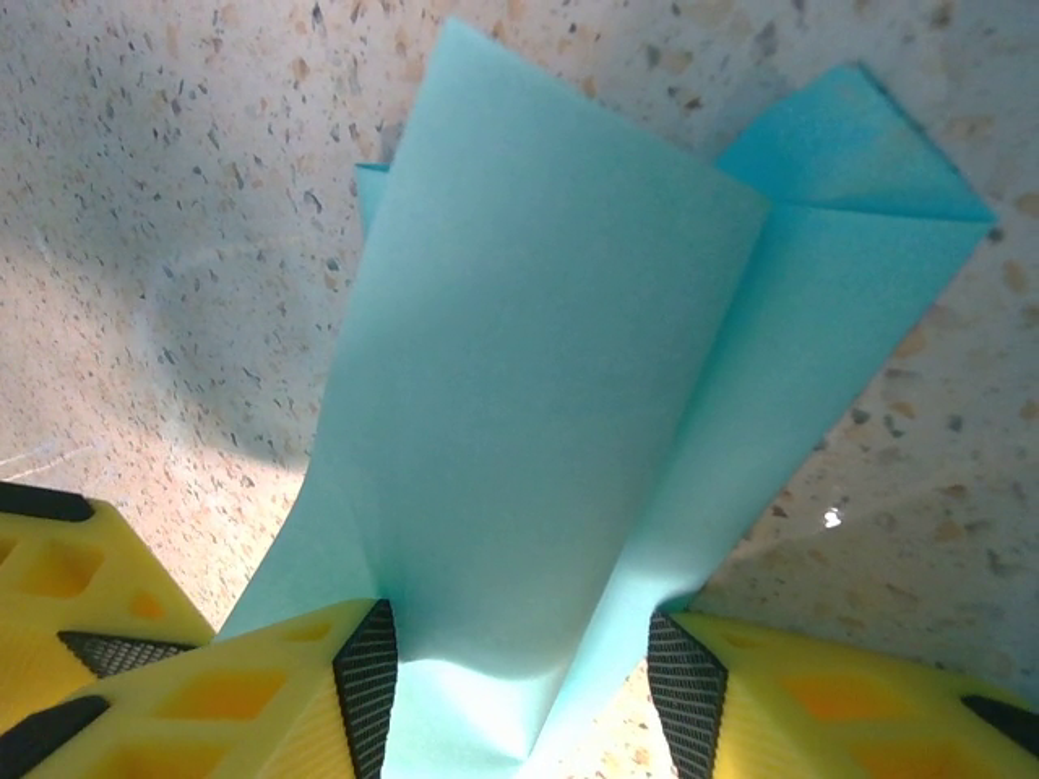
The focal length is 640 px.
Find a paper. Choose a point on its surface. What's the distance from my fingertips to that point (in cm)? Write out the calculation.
Where the fingertips would meet: at (531, 632), depth ≈ 9.3 cm
Paper: at (554, 438), depth ≈ 8.2 cm
Forward = object depth - fingertip depth = 8.2 - 9.3 = -1.1 cm
Right of the fingertips ≈ 0.3 cm
Down from the fingertips ≈ -2.9 cm
Distance = √(forward² + right² + down²) = √((-1.1)² + 0.3² + (-2.9)²) = 3.1 cm
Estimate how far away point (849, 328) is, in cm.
6.1
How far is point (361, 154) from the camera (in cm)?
9.4
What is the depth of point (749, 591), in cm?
8.0
